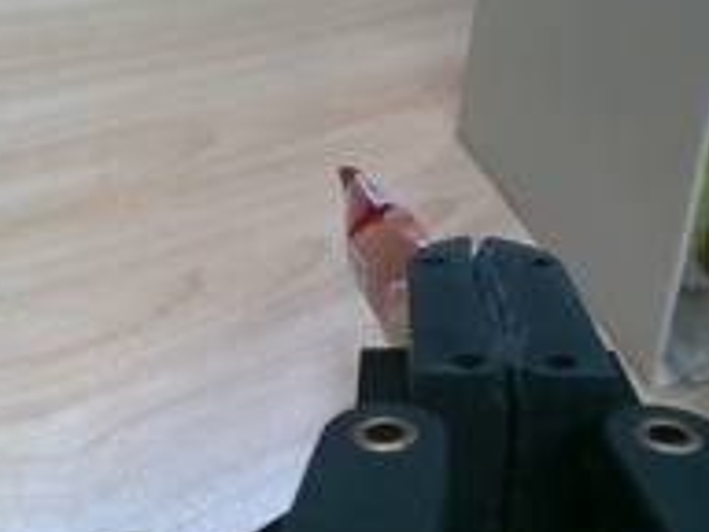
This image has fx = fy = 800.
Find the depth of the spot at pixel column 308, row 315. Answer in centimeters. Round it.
About 25 centimetres from the camera.

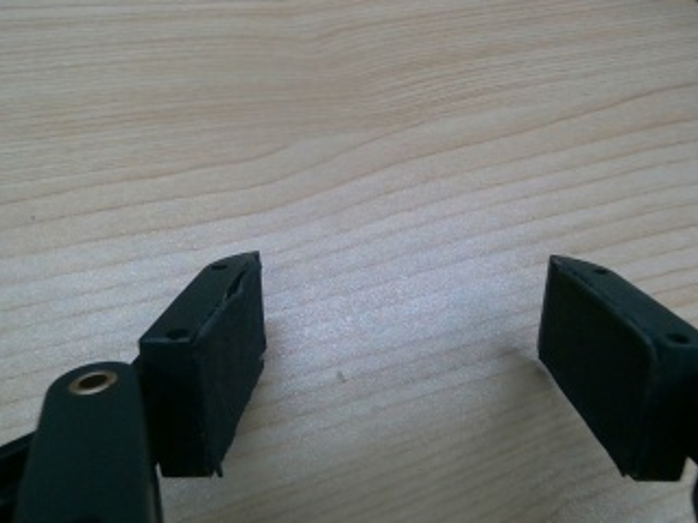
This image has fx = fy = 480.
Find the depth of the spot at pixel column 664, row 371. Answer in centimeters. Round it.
About 6 centimetres from the camera.

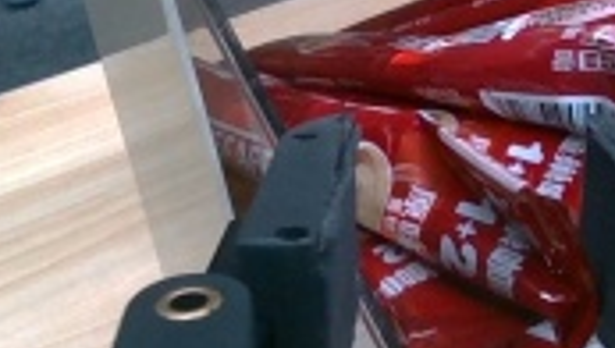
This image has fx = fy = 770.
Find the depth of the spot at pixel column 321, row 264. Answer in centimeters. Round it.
About 8 centimetres from the camera.

